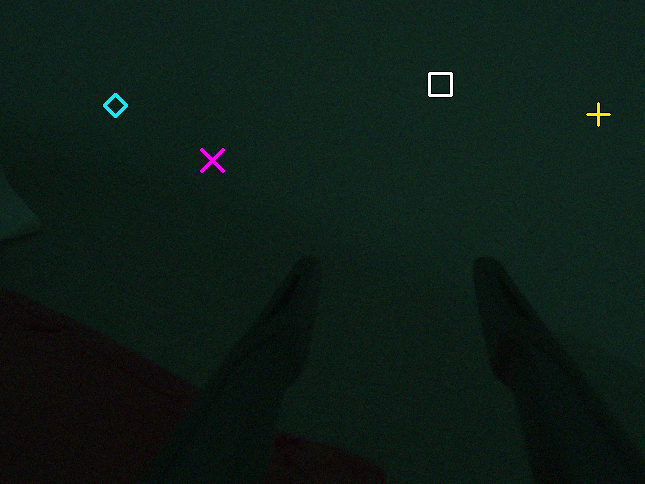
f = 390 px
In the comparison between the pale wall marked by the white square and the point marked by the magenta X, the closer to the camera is the pale wall marked by the white square.
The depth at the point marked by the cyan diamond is sixty-two centimetres.
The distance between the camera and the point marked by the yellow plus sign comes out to thirty-eight centimetres.
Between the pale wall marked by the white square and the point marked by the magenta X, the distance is thirty-five centimetres.
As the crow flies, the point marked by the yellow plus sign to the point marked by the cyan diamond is sixty-five centimetres.
